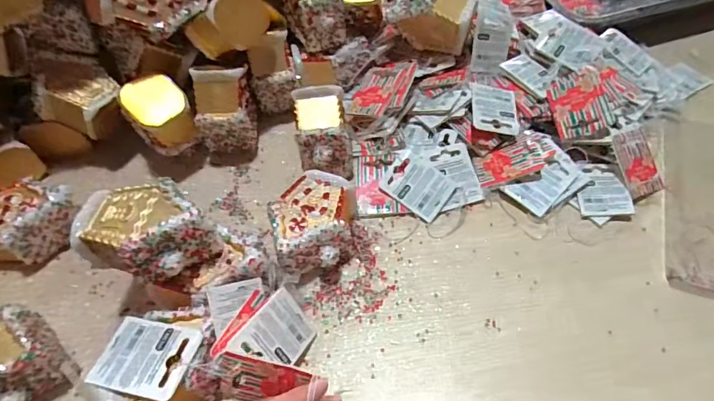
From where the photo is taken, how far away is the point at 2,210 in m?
0.384

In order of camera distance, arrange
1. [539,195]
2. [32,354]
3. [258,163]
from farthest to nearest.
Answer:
[258,163] → [539,195] → [32,354]

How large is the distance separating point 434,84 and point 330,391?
0.988 feet

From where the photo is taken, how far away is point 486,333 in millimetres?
321

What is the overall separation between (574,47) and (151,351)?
18.21 inches

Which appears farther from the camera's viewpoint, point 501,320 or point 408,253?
point 408,253

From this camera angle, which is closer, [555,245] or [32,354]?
[32,354]

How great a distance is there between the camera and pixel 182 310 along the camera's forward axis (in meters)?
0.309

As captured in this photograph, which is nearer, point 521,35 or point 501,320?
point 501,320

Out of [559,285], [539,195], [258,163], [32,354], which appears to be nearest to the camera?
[32,354]

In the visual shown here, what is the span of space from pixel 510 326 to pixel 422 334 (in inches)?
2.63

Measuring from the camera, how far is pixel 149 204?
1.040ft

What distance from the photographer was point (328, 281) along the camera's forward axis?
14.22 inches

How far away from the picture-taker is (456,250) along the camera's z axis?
36.8 cm

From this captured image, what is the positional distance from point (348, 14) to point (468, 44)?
0.138m

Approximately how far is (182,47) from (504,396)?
1.347 ft

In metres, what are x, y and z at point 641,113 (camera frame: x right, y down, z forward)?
(0.281, -0.086, 0.410)

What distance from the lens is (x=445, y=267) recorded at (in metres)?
0.359

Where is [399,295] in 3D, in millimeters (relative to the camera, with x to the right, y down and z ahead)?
(35, 76, 347)

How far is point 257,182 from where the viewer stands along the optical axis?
438 millimetres

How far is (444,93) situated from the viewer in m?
0.434

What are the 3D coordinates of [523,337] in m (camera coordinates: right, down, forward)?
(0.125, 0.102, 0.317)

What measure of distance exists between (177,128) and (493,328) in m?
0.329
